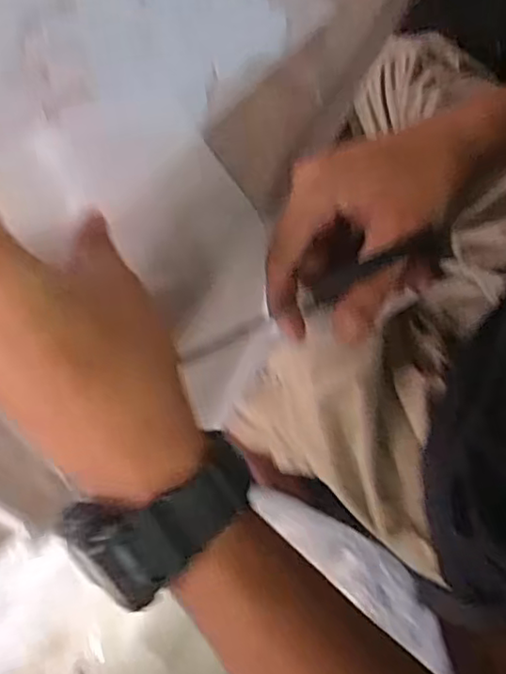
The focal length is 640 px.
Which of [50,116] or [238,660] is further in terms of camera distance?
[50,116]

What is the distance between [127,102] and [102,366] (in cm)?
17.7

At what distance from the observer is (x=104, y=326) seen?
8.69 inches

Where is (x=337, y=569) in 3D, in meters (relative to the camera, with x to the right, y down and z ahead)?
(0.086, 0.237, 0.655)

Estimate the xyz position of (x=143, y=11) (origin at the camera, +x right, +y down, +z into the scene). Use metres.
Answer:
(-0.061, -0.181, 0.351)

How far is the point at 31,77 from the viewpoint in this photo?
0.34 m

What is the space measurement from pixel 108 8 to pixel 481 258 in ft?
1.17

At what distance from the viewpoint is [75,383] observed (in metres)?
0.21

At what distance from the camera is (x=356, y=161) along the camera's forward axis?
0.30 metres

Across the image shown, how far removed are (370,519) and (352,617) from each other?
0.794 ft

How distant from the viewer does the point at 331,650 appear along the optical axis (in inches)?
9.87

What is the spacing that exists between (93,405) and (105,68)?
211 mm

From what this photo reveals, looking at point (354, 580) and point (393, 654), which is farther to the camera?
point (354, 580)

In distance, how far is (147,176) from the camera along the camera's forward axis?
1.052 feet

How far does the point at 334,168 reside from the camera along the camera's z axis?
0.982 ft

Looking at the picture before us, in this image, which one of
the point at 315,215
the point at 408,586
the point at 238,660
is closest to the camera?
the point at 238,660

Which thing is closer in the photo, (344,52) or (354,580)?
(344,52)

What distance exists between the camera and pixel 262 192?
0.32 metres

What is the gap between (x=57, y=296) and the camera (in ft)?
0.71

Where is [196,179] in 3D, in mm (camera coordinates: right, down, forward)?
(-29, -80, 321)

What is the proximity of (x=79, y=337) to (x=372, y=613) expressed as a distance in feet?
1.72

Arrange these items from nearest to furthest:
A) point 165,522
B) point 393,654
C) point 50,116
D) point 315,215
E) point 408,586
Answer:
point 165,522 → point 393,654 → point 315,215 → point 50,116 → point 408,586

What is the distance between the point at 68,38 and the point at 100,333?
0.702ft
